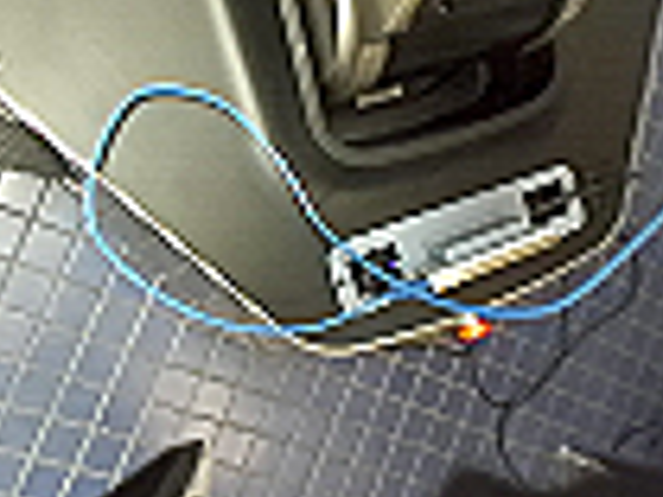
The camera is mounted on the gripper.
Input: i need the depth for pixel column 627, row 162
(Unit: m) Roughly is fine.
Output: 0.49 meters
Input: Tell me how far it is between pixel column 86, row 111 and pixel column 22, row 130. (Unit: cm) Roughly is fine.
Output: 5 centimeters
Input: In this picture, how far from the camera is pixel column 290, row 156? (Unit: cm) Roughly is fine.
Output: 38 centimeters
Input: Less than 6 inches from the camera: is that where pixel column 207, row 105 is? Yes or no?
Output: No
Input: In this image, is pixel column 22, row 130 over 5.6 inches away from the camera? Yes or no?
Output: Yes
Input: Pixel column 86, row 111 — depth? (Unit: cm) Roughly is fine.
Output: 33 centimeters
